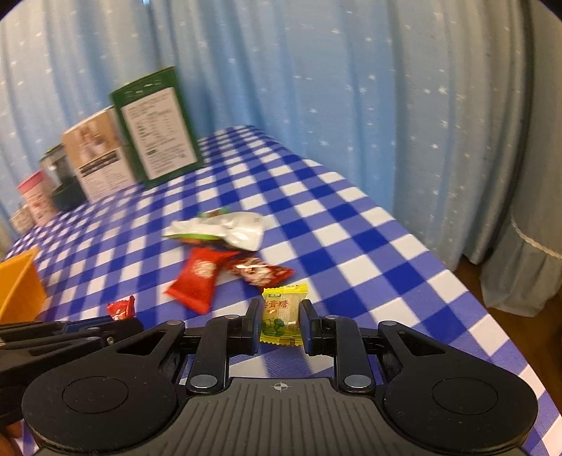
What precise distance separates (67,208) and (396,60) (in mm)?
1030

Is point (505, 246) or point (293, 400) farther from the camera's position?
point (505, 246)

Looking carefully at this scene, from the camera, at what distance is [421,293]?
18.6 centimetres

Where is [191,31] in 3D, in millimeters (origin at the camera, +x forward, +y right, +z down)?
(505, -237, -569)

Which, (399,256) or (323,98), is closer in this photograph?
(399,256)

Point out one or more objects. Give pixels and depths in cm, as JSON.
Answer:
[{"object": "yellow-green candy", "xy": [281, 315], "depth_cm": 14.0}]

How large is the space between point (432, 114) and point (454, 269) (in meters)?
0.746

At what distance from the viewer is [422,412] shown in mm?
42

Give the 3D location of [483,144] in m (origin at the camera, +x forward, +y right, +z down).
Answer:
(0.675, 0.721, -0.350)

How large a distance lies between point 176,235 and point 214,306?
0.102 meters

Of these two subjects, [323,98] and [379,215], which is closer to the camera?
[379,215]

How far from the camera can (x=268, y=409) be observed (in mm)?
48

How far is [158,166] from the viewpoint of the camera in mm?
437

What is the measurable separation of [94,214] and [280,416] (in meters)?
0.550

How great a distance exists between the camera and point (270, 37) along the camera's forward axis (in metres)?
0.563

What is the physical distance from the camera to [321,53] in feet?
1.960

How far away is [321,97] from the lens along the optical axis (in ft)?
2.264

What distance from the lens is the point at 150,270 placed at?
273mm
